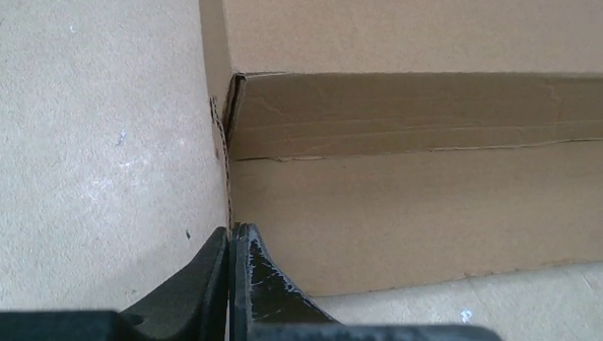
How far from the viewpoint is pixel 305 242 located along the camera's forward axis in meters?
0.172

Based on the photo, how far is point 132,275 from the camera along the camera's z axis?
0.152 meters

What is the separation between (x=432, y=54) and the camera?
0.147 meters

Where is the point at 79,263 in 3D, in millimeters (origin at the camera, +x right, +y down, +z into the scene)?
(-79, 33, 149)

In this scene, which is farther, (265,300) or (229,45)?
(229,45)

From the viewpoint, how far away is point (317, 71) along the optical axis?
13.2 cm

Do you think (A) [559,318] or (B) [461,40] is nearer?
(B) [461,40]

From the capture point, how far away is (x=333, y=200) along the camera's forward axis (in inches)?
7.12

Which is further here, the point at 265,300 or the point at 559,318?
the point at 559,318

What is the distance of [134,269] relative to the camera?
0.153 metres

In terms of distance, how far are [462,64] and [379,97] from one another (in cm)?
2.9

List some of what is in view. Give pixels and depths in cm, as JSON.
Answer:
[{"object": "paper box", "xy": [432, 208], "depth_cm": 19.1}]

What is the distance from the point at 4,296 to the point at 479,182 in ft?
0.632

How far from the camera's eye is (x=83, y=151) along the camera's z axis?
0.164 metres

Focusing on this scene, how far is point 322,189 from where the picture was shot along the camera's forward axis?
0.594 feet

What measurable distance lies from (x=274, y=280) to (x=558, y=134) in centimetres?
16.9

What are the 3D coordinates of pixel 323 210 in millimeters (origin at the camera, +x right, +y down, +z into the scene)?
(8, 16, 178)
